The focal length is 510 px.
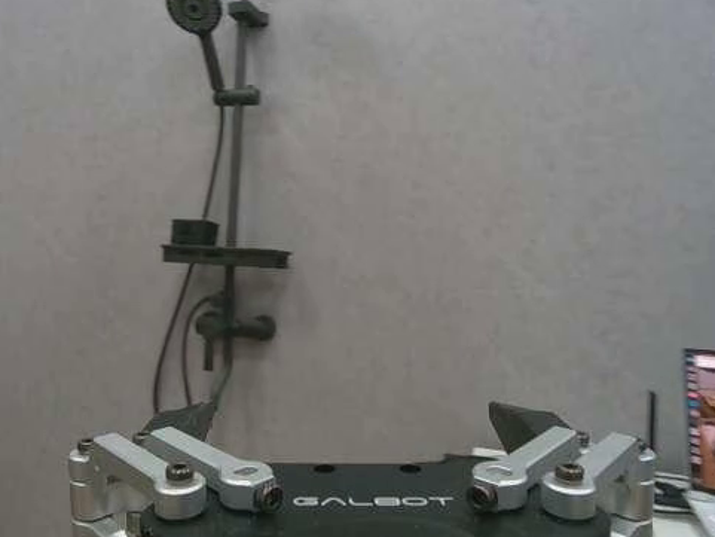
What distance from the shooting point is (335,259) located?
1129 millimetres

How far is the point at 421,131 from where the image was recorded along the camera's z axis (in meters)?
1.080

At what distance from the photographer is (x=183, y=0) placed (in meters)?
1.003

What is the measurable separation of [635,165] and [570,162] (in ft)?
0.378

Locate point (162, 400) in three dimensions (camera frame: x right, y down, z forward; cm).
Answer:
(-47.3, 32.1, 123.5)

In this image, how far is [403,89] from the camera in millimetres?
1087

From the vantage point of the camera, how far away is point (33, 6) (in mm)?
1292

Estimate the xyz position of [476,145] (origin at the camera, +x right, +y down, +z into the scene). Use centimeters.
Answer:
(24.0, -25.2, 105.6)

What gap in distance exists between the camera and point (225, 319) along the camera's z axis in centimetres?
112.2

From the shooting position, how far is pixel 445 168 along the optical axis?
3.516 ft

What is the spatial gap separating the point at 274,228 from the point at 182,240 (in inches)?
8.01

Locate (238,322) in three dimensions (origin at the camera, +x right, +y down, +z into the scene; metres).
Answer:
(-0.268, 0.119, 1.154)

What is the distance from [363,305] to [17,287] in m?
0.947

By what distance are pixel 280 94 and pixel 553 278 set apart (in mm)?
704

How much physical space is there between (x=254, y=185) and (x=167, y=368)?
491 mm

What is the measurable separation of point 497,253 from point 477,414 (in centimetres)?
32.2

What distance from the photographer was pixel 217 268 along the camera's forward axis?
1192 mm

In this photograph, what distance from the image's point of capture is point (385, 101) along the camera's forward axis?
1096 mm
